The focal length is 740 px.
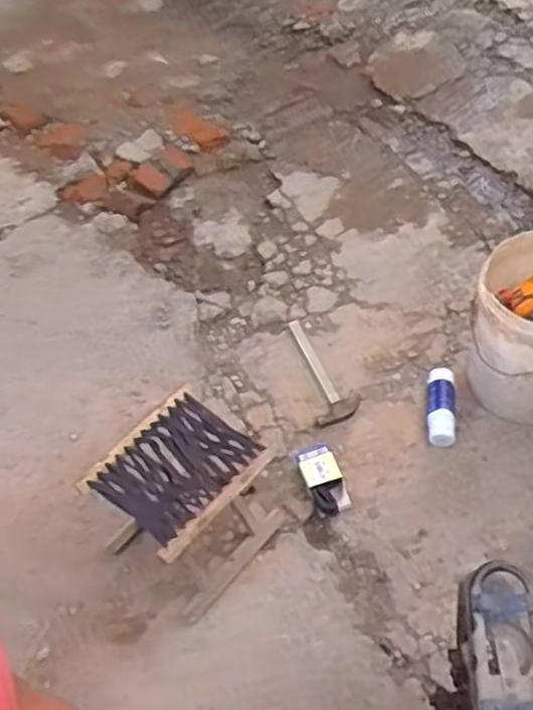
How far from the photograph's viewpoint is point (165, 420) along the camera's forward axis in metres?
1.496

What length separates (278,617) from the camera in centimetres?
153.9

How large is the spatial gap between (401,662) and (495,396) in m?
0.654

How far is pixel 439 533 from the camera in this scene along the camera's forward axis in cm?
159.9

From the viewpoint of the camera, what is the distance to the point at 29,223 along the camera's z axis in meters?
2.514

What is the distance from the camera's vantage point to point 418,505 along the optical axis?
1679 millimetres

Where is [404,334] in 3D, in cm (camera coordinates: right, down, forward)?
(36.8, -5.4, 198.3)

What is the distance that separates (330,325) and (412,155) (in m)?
0.861

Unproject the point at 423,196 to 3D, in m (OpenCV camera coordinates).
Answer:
(0.504, -0.509, 2.383)

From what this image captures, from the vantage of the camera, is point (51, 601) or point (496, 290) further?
point (496, 290)

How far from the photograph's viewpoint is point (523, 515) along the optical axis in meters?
1.647

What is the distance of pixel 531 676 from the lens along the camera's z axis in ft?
2.806

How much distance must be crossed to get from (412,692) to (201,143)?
204.9cm

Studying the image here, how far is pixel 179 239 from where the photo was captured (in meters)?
2.384

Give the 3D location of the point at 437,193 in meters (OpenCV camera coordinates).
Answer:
(0.552, -0.521, 2.395)

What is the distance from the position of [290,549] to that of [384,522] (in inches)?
8.69

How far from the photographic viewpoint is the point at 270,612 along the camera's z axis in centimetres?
154.7

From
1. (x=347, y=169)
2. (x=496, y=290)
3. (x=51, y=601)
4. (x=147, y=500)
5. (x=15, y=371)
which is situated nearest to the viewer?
(x=147, y=500)

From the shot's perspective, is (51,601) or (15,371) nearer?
(51,601)

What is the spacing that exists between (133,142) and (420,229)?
42.84 inches

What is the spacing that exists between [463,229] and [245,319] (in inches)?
29.17

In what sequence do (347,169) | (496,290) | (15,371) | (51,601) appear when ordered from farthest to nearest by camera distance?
(347,169), (15,371), (496,290), (51,601)
